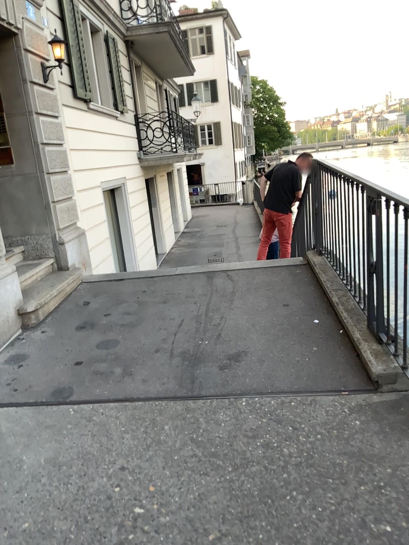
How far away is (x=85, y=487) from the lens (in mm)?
2094

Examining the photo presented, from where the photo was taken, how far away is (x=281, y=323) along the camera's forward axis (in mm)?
3664

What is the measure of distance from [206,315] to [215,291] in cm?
56

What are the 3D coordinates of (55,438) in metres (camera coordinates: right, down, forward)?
(-0.82, 0.92, 2.48)

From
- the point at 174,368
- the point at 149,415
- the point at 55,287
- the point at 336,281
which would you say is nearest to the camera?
the point at 149,415

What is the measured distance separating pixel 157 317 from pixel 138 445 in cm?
170

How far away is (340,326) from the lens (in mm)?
3570

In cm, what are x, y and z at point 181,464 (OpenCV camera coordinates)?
(-12, 94, 220)

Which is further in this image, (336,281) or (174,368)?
(336,281)

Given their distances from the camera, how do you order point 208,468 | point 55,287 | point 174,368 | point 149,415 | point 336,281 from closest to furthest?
point 208,468, point 149,415, point 174,368, point 336,281, point 55,287

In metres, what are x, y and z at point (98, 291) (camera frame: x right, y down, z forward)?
(-1.16, 0.22, 4.88)

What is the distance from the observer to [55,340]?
12.3 feet

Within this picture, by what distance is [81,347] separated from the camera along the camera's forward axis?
358 cm

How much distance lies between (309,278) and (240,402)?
2.24 meters

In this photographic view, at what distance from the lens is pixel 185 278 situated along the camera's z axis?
4.94m

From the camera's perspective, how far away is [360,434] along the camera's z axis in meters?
2.31

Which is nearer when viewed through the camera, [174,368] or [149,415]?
[149,415]

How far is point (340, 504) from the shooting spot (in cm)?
187

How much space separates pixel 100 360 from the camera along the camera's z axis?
335cm

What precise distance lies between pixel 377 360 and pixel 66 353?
225 cm

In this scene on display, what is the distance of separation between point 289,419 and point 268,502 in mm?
620

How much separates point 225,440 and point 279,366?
84 centimetres
